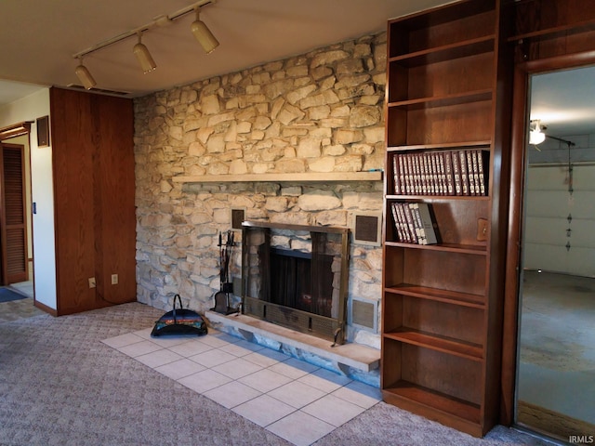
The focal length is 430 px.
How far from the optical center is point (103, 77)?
396cm

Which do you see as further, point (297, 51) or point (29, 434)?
point (297, 51)

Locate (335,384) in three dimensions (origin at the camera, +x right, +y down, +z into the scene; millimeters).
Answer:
(260, 1114, 2965)

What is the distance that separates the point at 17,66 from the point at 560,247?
6.48 m

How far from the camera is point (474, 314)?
8.16 ft

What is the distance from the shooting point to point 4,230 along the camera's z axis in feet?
19.4

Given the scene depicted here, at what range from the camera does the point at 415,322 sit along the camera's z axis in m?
2.76

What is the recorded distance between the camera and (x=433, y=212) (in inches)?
103

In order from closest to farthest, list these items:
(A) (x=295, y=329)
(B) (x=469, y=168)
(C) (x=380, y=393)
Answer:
1. (B) (x=469, y=168)
2. (C) (x=380, y=393)
3. (A) (x=295, y=329)

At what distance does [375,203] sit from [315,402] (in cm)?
133

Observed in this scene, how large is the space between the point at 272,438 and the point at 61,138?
3.66 m

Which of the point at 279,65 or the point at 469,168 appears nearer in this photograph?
the point at 469,168

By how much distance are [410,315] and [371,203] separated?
771mm

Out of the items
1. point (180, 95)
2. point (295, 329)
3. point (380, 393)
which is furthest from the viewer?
point (180, 95)

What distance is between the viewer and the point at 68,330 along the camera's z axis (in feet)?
13.2

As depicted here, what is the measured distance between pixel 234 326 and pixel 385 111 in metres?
2.09

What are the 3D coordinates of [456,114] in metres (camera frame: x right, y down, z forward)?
(0.93, -0.63, 2.52)

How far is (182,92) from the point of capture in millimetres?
4270

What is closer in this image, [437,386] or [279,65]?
[437,386]

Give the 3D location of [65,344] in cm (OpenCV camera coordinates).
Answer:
(-198, 103, 366)

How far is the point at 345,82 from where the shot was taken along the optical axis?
2945 millimetres

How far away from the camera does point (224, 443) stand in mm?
2248

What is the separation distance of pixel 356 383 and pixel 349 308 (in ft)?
1.70
